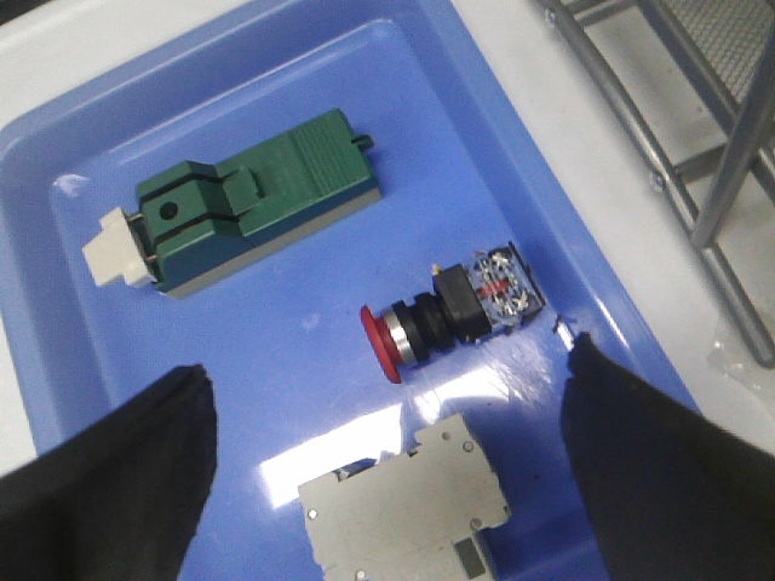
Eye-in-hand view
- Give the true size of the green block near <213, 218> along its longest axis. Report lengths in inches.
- 4.6 inches
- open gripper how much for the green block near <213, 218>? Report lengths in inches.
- 1.9 inches
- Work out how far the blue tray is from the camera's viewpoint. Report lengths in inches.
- 11.2 inches
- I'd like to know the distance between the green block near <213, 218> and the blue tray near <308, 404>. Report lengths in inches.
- 3.9 inches
